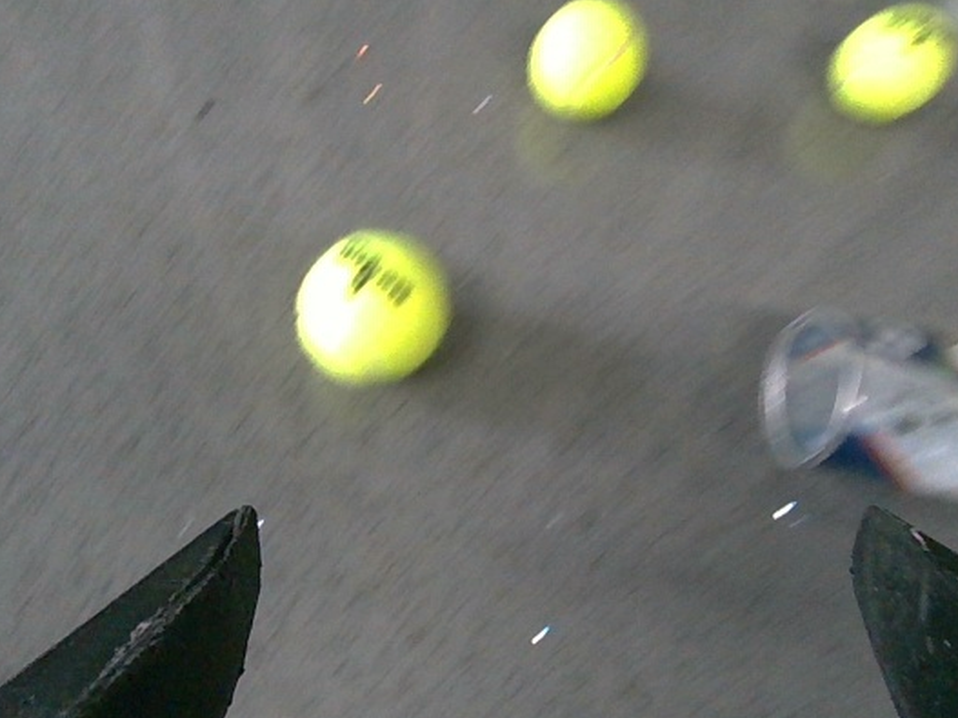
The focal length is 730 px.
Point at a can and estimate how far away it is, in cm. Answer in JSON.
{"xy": [922, 413], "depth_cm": 32.8}
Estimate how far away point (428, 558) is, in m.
0.327
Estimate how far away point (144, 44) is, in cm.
45.2
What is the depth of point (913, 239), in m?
0.468
